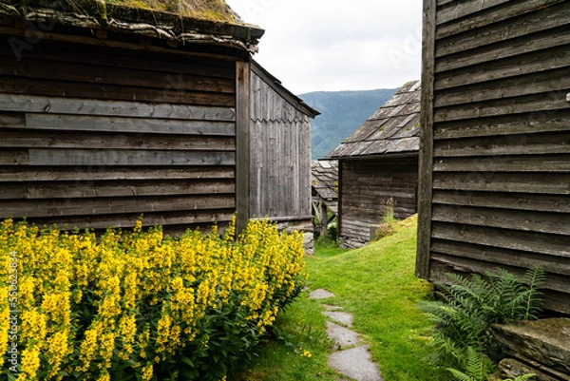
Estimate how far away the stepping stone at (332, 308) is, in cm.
609.0
